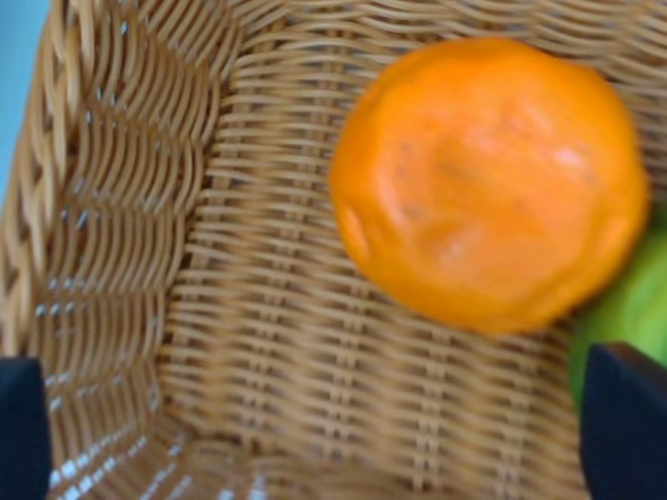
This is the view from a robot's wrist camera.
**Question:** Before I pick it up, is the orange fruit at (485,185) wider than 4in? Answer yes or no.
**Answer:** No.

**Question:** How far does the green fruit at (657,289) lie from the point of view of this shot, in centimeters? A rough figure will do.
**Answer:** About 18cm from the camera.

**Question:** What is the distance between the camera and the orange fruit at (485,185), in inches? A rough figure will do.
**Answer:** Maybe 7in.

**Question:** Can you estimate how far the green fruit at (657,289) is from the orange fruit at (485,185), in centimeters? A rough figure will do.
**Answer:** Approximately 4cm.

